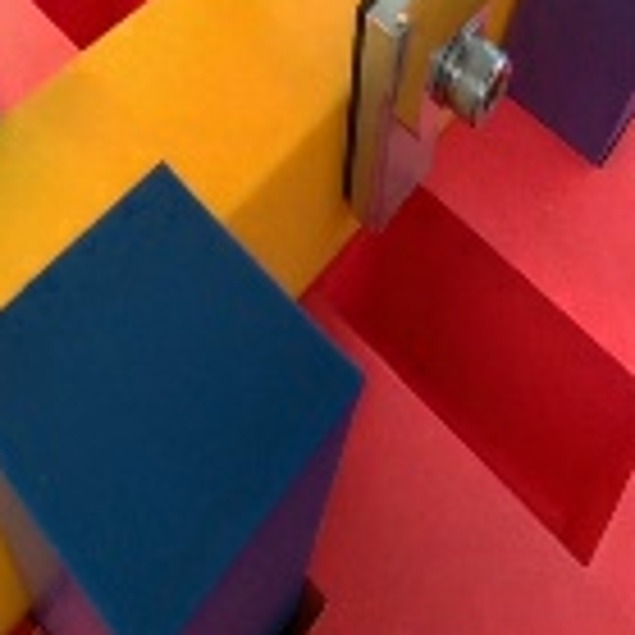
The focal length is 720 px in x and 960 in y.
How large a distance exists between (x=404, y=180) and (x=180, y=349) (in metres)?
0.072

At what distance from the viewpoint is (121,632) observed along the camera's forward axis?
0.059 m

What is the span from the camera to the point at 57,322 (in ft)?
0.227

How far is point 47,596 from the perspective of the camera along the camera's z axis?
0.262 ft

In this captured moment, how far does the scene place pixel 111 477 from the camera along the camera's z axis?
6.4cm

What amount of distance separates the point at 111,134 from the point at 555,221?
99 mm

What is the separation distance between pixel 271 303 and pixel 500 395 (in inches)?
4.48

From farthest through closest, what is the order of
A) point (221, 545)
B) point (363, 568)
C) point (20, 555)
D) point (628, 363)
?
point (628, 363)
point (363, 568)
point (20, 555)
point (221, 545)

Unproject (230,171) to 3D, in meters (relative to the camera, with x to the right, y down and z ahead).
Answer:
(-0.013, -0.017, 0.108)

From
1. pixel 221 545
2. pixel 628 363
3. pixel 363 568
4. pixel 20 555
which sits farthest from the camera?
pixel 628 363

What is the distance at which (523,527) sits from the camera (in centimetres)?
12.9

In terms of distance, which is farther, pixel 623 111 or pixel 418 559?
pixel 623 111

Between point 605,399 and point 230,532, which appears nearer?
point 230,532

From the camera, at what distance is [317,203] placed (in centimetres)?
13.0

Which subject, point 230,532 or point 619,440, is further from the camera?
point 619,440

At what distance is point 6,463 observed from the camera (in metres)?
0.063

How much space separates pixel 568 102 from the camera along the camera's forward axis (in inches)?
6.51

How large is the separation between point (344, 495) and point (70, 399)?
6.8cm

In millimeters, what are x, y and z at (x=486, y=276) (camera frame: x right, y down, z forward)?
(37, -7, 160)

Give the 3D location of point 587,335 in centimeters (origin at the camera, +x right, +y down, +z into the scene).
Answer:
(5.4, 0.3, 14.9)

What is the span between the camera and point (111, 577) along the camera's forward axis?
60 mm

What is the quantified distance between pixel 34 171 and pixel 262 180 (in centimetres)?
3.4
